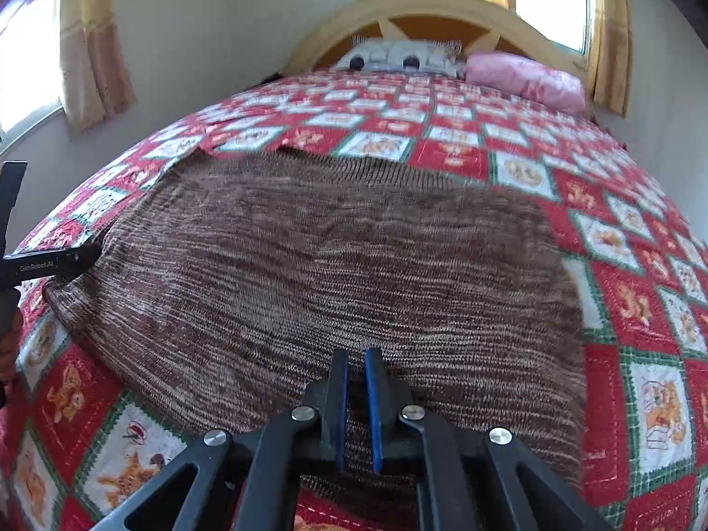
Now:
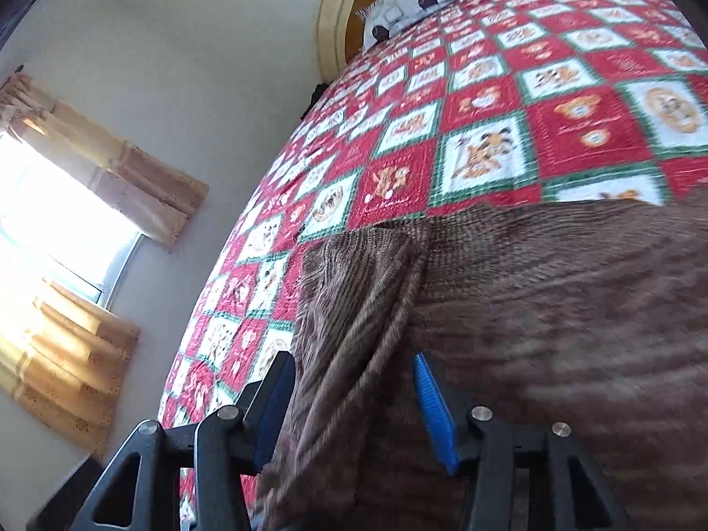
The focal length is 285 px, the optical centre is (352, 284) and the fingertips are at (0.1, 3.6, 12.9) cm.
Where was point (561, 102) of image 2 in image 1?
[445, 144]
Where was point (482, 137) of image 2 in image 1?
[381, 139]
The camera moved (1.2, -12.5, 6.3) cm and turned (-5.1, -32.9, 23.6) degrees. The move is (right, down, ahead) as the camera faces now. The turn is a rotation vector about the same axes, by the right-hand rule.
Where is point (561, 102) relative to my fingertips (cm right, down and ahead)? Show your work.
Same point in image 1: (445, 144)
Lens distortion: too large to triangulate
Estimated depth ≈ 15.1 cm
Right of the camera ≈ 17.5 cm
Down from the camera ≈ -15.2 cm
From the fingertips = (right, down, depth) - fingertips = (17.5, -15.2, 15.1) - (0.1, 3.6, 12.9) = (17.4, -18.8, 2.2) cm
Between the fingers? no
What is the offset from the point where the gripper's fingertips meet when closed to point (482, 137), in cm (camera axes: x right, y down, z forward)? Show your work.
Same point in image 1: (381, 139)
Lens distortion: large, but it has little effect on this depth
With the camera's turn undone = (381, 139) rotated by (5.1, 32.9, -23.6) degrees = (488, 36)
Disparity in y = 36 - 137 = -101 px
Pixels from centre = 36 - 284 = -248 px
Depth = (focal length × move down - pixels from centre × move ahead) / disparity = (285 × (-12.5) - (-248) × 6.3) / (-101) = (-3562.5 - (-1562.4)) / (-101) = -2000.1 / (-101) = 19.8 cm
Right of the camera ≈ 10.9 cm
Down from the camera ≈ -12.4 cm
From the fingertips = (right, down, depth) - fingertips = (10.9, -12.4, 19.8) - (0.1, 3.6, 12.9) = (10.8, -16.0, 6.9) cm
Between the fingers? no
